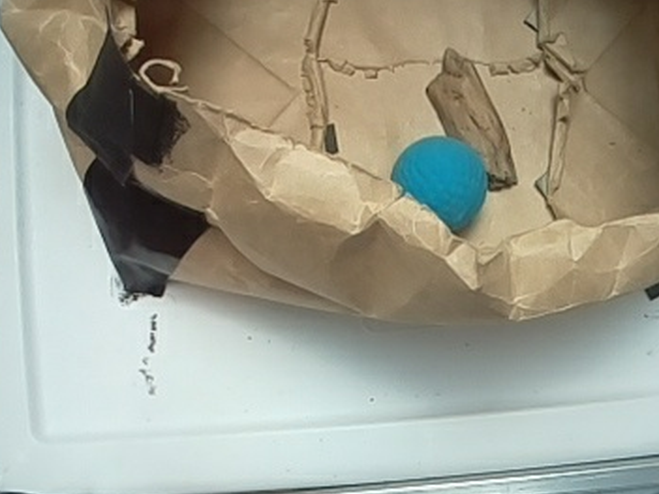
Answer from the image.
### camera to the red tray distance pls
not found

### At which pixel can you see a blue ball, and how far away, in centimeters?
(440, 179), 25.8 cm

